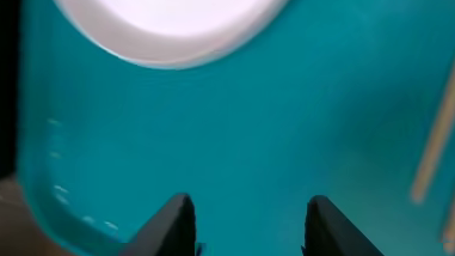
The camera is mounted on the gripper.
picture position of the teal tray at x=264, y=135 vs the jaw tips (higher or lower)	higher
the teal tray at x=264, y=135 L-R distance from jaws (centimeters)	0.8 right
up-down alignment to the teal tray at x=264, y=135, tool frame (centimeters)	5.1 down
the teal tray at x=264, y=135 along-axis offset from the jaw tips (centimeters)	11.3
